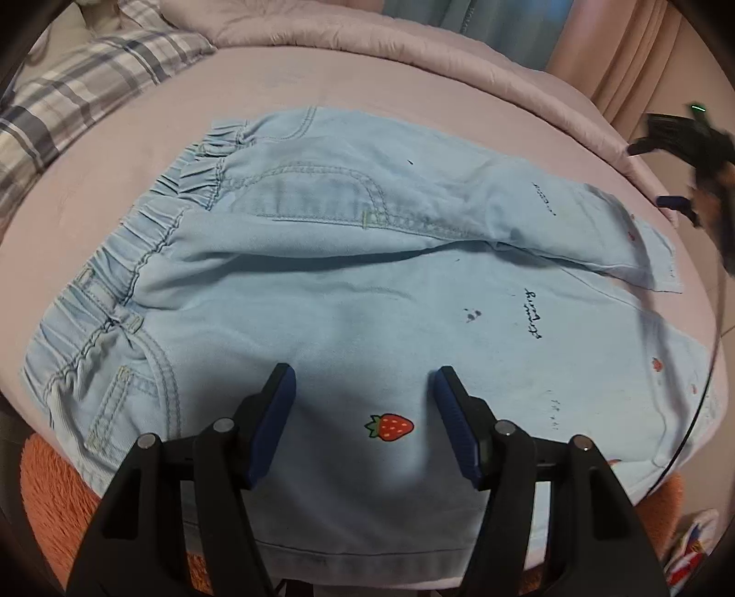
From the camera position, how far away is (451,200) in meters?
0.143

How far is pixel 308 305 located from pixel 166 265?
0.223 feet

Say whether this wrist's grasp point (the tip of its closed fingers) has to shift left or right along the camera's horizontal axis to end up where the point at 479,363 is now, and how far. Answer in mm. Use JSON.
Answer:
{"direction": "right", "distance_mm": 53}

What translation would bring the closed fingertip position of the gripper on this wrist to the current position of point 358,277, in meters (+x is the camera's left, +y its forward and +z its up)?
(0.004, 0.002, 0.048)

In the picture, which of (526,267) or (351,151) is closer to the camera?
(351,151)

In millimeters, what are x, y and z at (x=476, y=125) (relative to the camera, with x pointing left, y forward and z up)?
(-145, 303, 241)

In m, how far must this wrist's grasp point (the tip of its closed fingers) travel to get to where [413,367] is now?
0.026

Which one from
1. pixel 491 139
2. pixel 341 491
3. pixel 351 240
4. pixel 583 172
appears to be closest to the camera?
pixel 341 491

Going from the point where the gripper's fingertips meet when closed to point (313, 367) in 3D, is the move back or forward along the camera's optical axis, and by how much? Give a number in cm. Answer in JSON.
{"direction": "back", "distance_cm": 2.3}

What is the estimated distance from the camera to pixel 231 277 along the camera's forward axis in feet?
0.391

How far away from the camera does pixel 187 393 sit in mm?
89

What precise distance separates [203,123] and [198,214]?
0.573ft

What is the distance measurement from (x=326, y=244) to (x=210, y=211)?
6.7 cm

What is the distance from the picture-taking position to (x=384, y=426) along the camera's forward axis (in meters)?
0.101

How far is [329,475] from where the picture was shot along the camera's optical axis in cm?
8.8

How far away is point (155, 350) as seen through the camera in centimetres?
9.3

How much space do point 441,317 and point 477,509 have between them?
90mm

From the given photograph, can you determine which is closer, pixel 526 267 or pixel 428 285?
pixel 428 285

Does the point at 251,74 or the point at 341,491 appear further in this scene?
the point at 251,74

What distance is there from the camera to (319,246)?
0.124 metres

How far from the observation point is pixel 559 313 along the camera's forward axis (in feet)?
0.505

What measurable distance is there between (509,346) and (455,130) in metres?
0.267

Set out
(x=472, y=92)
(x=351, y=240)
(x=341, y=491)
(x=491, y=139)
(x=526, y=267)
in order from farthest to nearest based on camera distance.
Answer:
1. (x=472, y=92)
2. (x=491, y=139)
3. (x=526, y=267)
4. (x=351, y=240)
5. (x=341, y=491)

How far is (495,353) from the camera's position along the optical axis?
12.9cm

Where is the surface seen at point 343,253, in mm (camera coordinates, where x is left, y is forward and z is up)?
(11, 129, 24)

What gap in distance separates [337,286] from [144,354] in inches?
3.68

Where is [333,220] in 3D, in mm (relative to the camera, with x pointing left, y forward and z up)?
(16, 127, 40)
